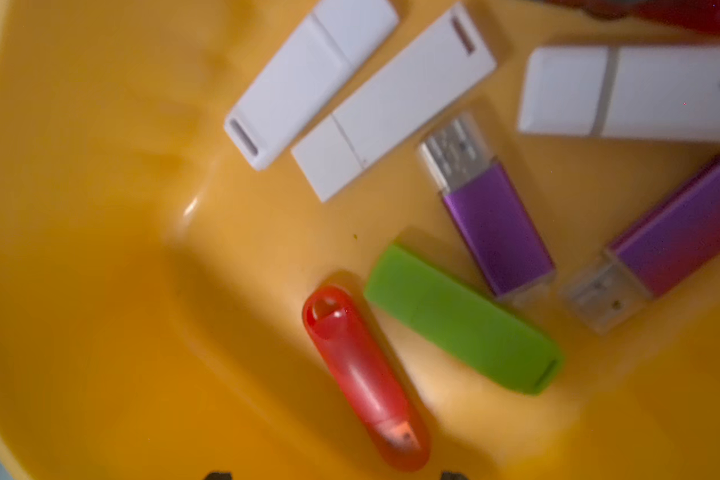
Query: For a two-finger grasp, how wide is the green drive at (465, 321)?
Result: around 0.019m
Query: Length of the red flash drive at (363, 374)?
Result: around 0.066m
Query: The red flash drive at (363, 374): how wide?
Result: around 0.017m
Query: please estimate depth for the green drive at (465, 321)
Result: around 0.112m
Query: What's the depth of the red flash drive at (363, 374) in this frame?
Result: around 0.125m
